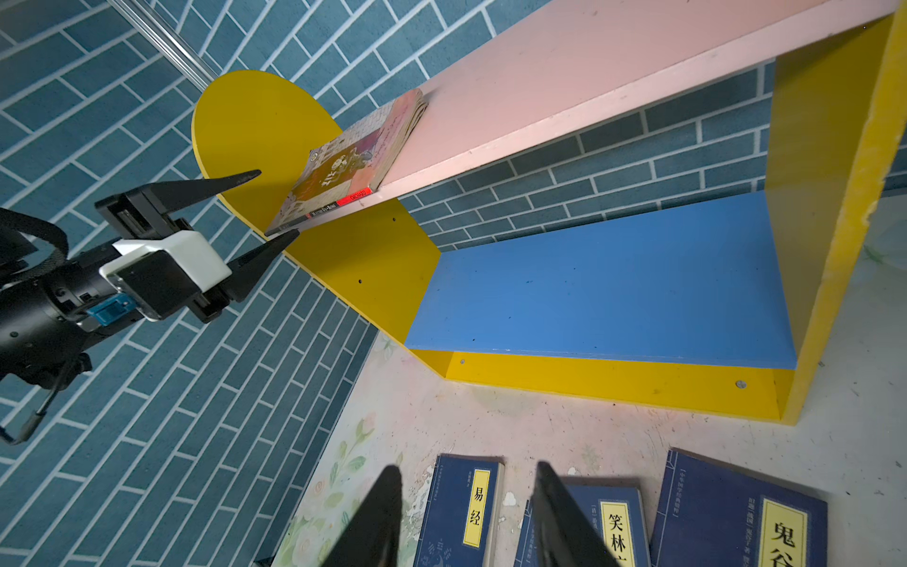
Suppose a calibration error shifted a marker from the topmost book at pixel (x=338, y=184) to the navy book at pixel (x=729, y=518). In which direction is the shift, left or right?
Answer:
right
If the aim is to nudge the topmost book at pixel (x=338, y=184) so it ends up nearer the navy book at pixel (x=729, y=518), should the gripper contact the topmost book at pixel (x=338, y=184) on its left or right side from the camera's perspective?
Answer:
left
